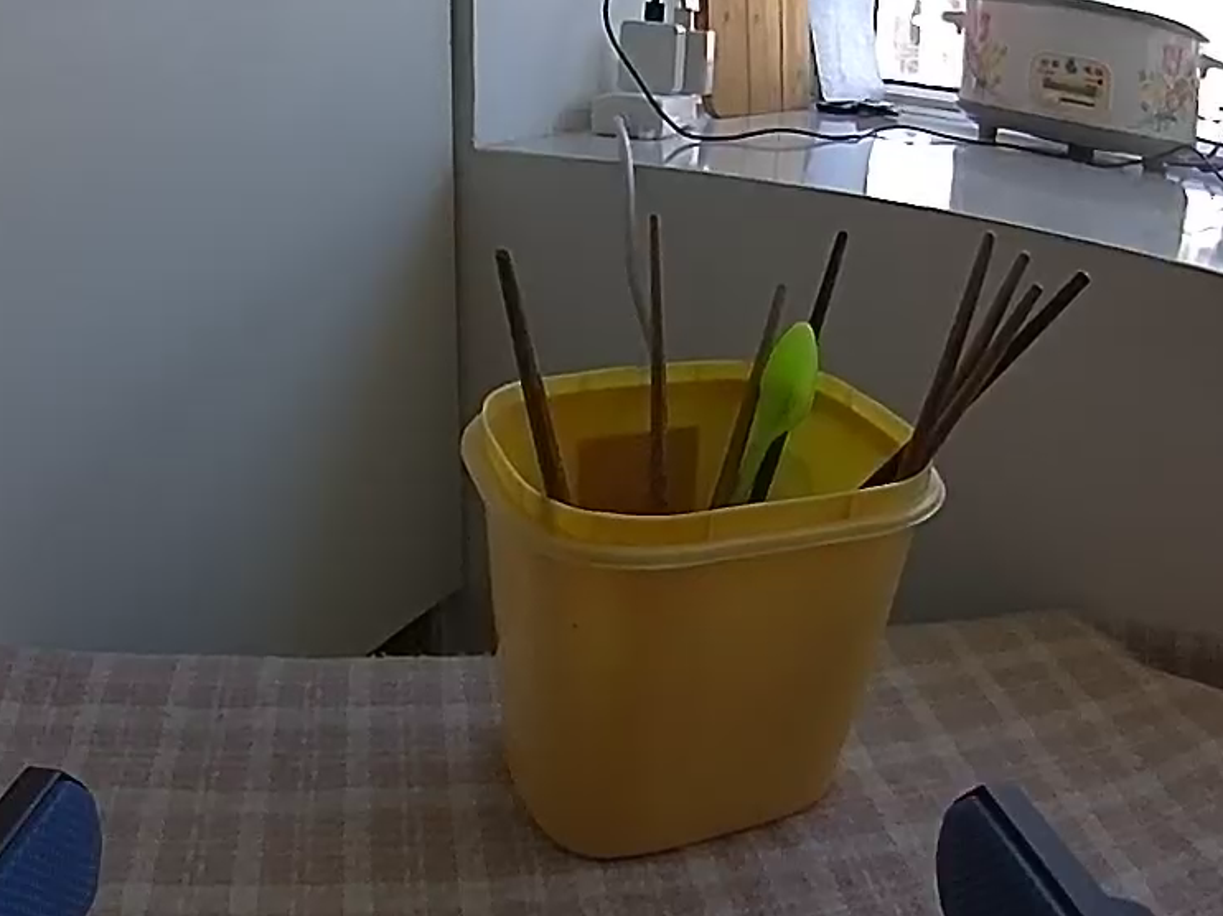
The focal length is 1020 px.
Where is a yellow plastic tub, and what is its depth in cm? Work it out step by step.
Position in the image: (683, 664)
Edges: (496, 630), (901, 571)
Size in the image = √((901 − 496)² + (630 − 571)²) = 409 px
Physical size ≈ 12.2 cm
Depth = focal length × physical size / size in the image = 1020 × 12.2 / 409 = 30.4 cm
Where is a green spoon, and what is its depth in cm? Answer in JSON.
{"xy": [793, 366], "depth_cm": 33.9}
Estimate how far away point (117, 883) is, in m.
0.299
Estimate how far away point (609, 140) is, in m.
0.605
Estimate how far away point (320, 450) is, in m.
0.560
